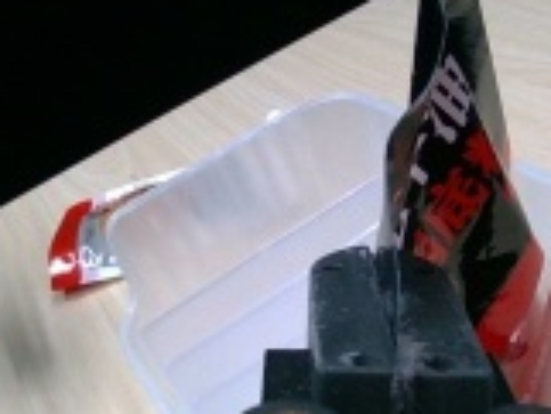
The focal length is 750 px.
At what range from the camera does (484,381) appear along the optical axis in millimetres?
74

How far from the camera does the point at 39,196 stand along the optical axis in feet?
1.866

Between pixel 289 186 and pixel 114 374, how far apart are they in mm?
132

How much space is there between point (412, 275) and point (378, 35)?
1.727 feet

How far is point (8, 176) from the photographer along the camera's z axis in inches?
42.40

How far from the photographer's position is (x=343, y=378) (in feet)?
0.248

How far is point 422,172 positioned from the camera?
104mm

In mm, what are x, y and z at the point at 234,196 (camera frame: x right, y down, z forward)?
(-18, -4, 337)

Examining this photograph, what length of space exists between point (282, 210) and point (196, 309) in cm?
6.9

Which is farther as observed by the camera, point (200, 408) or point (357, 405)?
point (200, 408)

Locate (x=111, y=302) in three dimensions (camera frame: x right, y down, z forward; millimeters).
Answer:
(-94, 55, 428)

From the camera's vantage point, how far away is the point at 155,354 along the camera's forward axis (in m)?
0.307

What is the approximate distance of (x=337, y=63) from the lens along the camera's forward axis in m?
0.585

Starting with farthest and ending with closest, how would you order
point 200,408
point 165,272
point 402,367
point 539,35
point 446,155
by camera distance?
point 539,35 > point 165,272 > point 200,408 > point 446,155 > point 402,367

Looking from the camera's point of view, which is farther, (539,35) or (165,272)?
(539,35)

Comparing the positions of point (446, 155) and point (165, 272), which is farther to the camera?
point (165, 272)

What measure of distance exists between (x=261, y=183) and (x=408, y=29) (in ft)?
0.999

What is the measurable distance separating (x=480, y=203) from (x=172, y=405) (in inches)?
7.43

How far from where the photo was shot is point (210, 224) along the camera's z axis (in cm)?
33.4

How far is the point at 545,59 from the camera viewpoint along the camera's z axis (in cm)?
48.9

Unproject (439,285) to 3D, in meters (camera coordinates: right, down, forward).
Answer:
(0.021, 0.010, 0.095)

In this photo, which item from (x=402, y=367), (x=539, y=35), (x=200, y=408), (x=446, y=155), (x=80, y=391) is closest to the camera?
(x=402, y=367)
